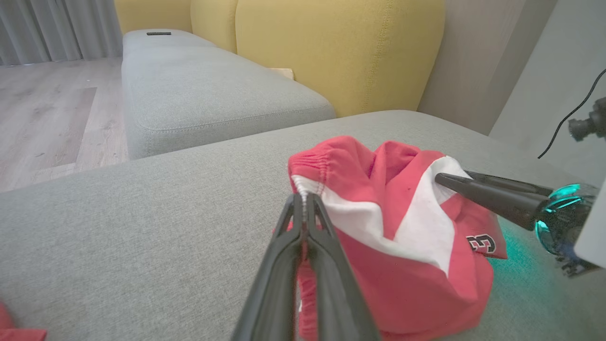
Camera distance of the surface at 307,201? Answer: About 0.095 metres.
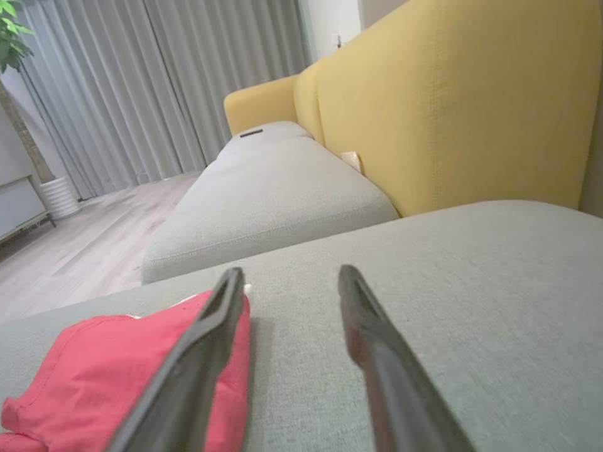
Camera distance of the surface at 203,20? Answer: About 3.170 metres.
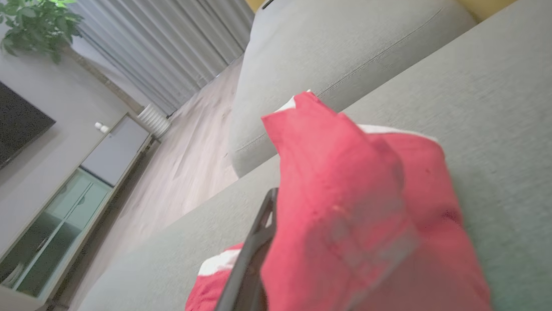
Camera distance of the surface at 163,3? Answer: About 3.142 metres.
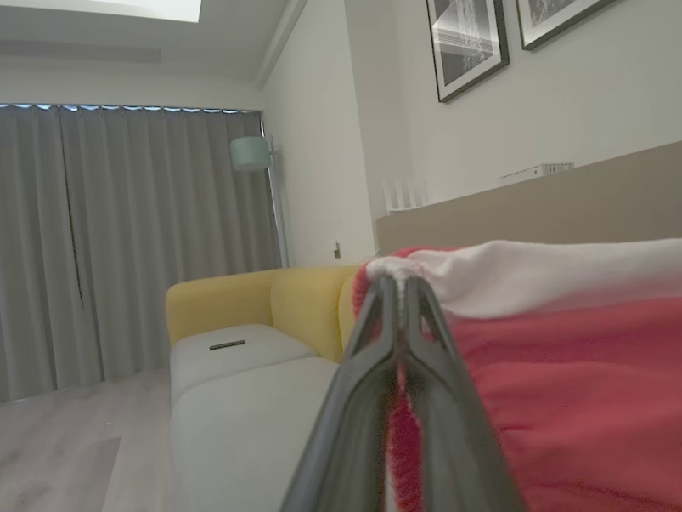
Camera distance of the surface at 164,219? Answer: About 3.496 metres.
